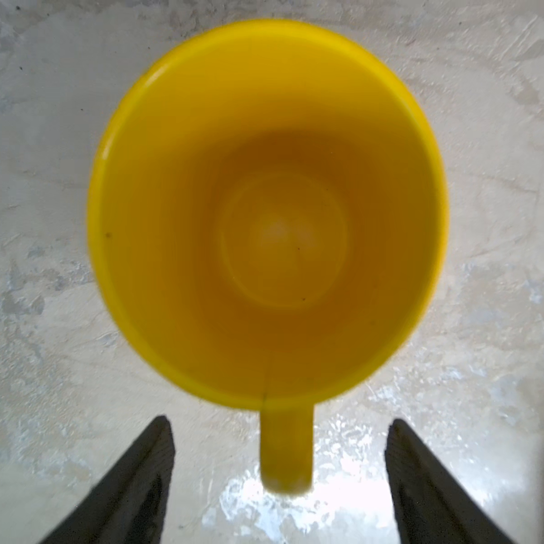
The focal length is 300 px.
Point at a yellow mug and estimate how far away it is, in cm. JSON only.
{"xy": [323, 227], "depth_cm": 15.8}
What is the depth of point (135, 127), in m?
0.071
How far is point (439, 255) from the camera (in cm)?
6.6
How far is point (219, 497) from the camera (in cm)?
17.0
